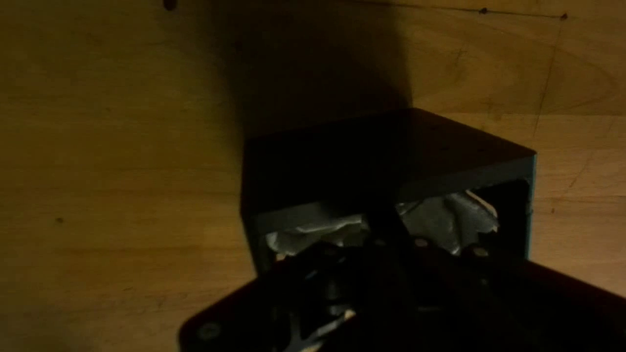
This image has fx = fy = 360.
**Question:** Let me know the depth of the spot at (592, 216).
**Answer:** 34.9 cm

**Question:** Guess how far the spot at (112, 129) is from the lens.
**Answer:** 25.3 cm

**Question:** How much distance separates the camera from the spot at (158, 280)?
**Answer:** 30.4 cm

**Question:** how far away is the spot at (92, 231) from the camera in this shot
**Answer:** 27.9 cm

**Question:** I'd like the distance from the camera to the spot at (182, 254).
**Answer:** 29.8 cm

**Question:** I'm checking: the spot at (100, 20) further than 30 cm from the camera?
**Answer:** no

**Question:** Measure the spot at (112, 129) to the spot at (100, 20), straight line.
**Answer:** 7.0 cm

